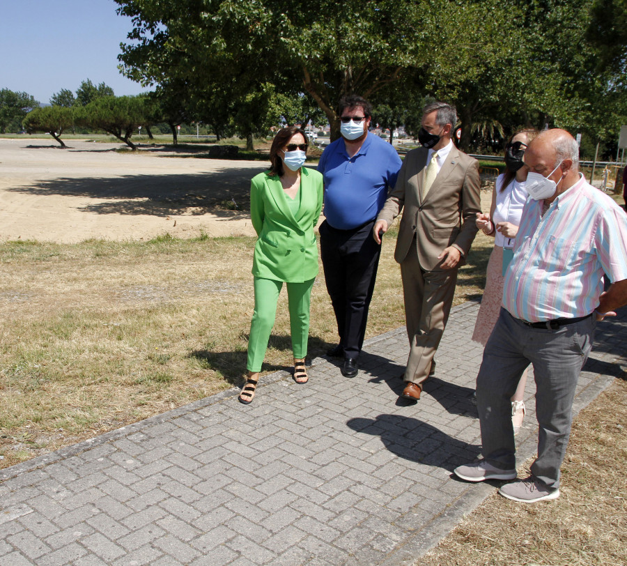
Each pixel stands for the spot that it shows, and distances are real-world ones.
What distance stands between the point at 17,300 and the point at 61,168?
73.8ft

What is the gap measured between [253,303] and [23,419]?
3.47 meters

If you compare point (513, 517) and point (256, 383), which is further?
point (256, 383)

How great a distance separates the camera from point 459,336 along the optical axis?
6.52m

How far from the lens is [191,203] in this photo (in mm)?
18516

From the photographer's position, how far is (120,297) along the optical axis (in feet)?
24.9

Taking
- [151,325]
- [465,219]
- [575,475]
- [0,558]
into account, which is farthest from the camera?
[151,325]

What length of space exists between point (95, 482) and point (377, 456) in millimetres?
1695

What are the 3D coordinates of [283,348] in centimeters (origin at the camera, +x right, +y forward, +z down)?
(-28, 591, 63)

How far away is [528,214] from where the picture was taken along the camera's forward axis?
328 centimetres

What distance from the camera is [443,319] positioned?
468 centimetres

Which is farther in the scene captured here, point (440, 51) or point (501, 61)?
point (501, 61)

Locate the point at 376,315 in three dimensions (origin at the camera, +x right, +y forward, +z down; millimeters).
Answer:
(737, 7184, 379)

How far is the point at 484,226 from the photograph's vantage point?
3992 millimetres

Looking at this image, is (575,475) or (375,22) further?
(375,22)

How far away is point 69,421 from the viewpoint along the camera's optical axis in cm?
423

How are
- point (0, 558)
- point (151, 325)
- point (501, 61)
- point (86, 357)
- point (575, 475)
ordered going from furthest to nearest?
1. point (501, 61)
2. point (151, 325)
3. point (86, 357)
4. point (575, 475)
5. point (0, 558)

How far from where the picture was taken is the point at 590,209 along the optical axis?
9.81 feet

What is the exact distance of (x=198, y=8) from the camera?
49.4 feet

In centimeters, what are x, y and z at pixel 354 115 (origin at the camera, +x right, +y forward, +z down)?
(32, 478, -130)

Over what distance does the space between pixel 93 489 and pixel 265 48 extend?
13867mm

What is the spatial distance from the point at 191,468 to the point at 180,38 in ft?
45.2

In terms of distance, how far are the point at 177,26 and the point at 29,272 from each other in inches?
344
